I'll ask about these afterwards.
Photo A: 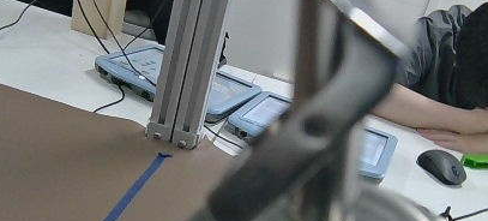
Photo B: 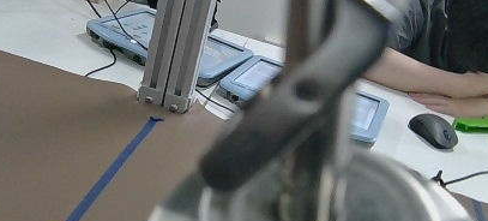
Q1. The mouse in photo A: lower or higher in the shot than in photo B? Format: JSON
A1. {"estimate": "lower"}

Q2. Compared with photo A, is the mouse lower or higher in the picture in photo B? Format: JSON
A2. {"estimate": "higher"}

